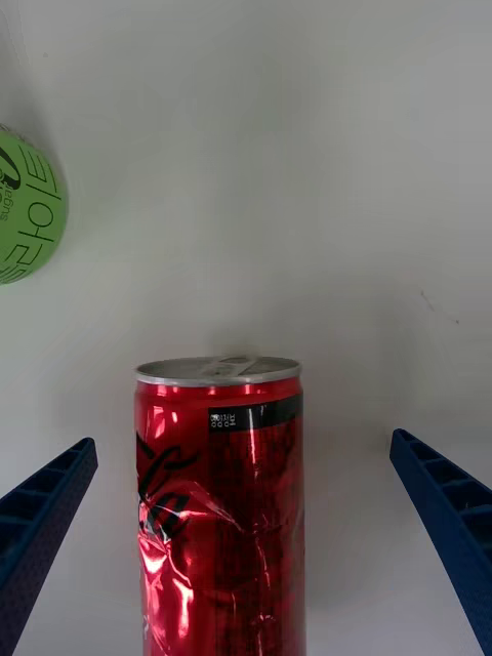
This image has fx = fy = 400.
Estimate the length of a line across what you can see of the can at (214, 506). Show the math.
True span ≈ 4.9 cm
Edges: (138, 507), (303, 505)
Apparent span = √((303 - 138)² + (507 - 505)²) = 165 px
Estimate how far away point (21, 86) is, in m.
0.17
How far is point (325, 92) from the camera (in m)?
0.14
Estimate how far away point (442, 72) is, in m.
0.14
